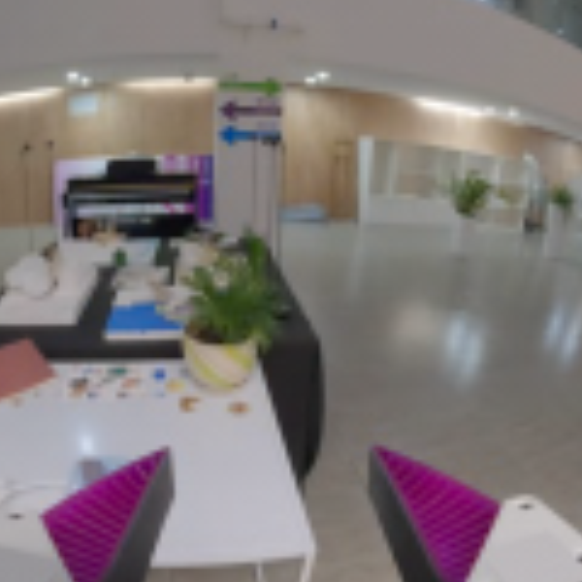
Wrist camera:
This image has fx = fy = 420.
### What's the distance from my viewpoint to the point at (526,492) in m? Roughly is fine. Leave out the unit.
1.6

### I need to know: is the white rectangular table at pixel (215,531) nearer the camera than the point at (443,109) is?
Yes.

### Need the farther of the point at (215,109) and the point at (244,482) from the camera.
point at (215,109)

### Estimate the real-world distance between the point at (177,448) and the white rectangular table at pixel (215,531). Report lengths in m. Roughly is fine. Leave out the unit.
0.2

